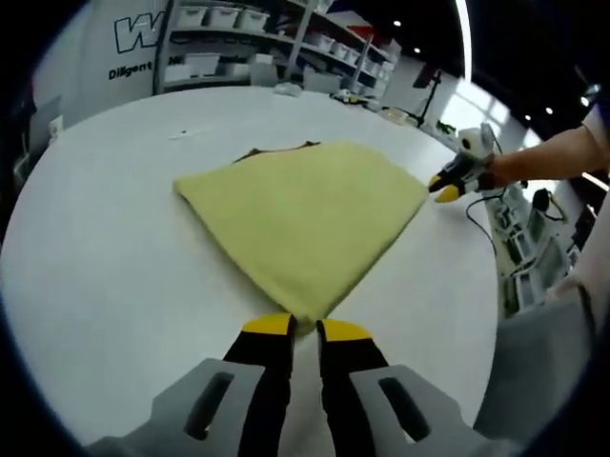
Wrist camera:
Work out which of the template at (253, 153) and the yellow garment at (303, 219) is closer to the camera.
yellow garment

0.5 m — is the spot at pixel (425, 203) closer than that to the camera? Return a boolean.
True

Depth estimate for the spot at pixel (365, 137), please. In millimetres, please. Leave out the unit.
526

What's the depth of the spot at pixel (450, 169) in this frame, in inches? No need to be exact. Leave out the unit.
13

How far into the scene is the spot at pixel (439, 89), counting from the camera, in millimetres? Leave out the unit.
3533

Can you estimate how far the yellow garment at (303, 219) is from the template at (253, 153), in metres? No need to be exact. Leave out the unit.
0.14

